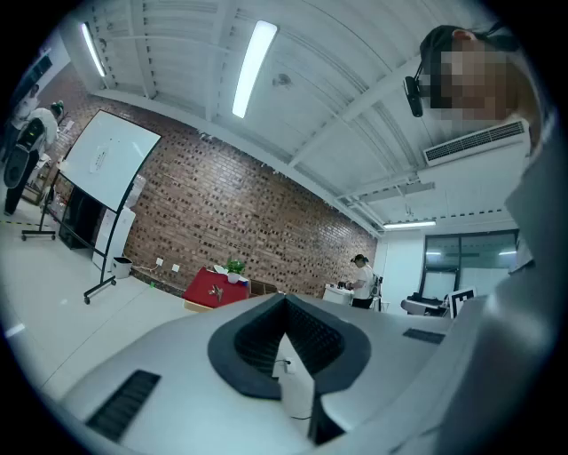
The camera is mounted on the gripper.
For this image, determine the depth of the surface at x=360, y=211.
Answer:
168 inches.
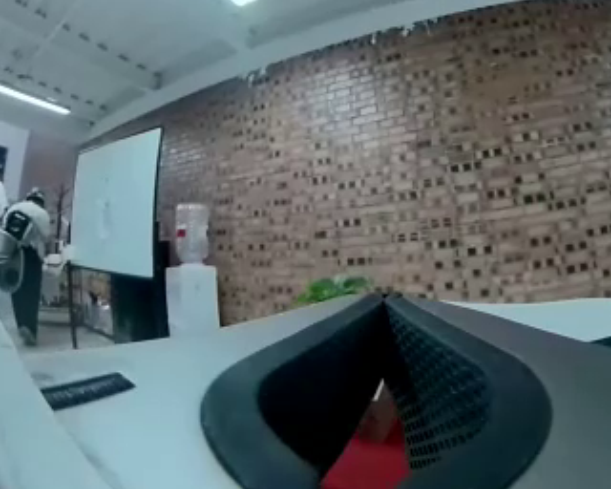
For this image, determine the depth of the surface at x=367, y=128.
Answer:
82 inches.
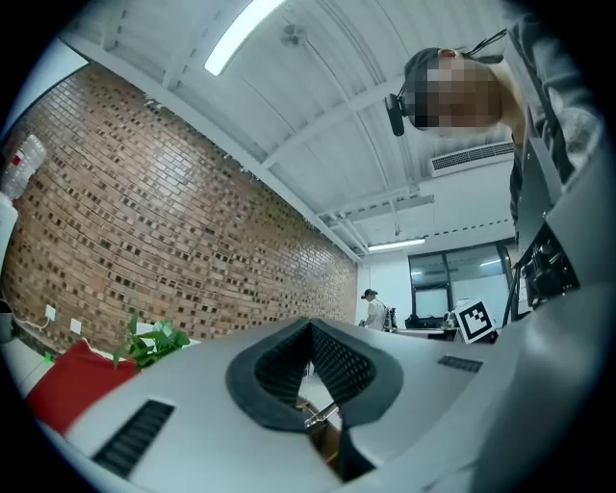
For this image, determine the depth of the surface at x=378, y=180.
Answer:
98 inches.
